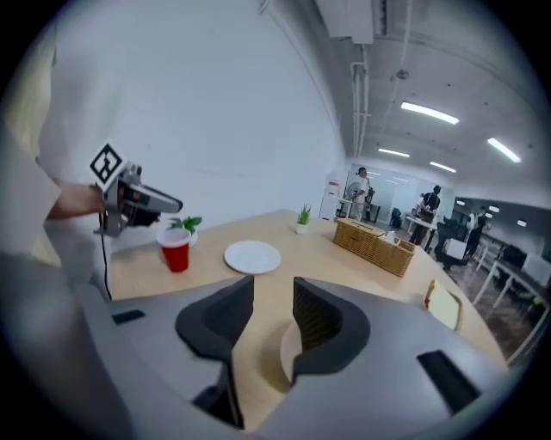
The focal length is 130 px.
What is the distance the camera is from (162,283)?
19.9 cm

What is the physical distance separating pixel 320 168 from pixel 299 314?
6.894 ft

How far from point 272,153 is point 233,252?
70.9cm

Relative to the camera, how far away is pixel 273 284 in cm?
26.8

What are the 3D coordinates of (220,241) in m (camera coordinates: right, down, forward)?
(-0.183, 0.091, 0.413)

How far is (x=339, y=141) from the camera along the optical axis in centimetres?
288.8

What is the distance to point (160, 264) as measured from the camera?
0.247 metres

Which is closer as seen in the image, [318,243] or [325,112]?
[318,243]

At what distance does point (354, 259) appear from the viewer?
15.68 inches

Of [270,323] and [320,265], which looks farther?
[320,265]

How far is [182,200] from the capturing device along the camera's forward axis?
1.417 ft

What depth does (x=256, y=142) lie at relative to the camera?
677 millimetres

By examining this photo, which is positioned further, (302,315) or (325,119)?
(325,119)

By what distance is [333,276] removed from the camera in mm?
312

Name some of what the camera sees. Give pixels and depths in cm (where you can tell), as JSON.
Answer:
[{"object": "white plate", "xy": [252, 255], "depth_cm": 36.4}, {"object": "red cup", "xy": [175, 252], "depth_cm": 22.1}, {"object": "brown bowl", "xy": [287, 362]}]

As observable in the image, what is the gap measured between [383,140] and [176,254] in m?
5.823

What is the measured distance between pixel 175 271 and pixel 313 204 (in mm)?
2008

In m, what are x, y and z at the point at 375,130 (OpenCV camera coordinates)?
(3.212, -2.723, 3.106)
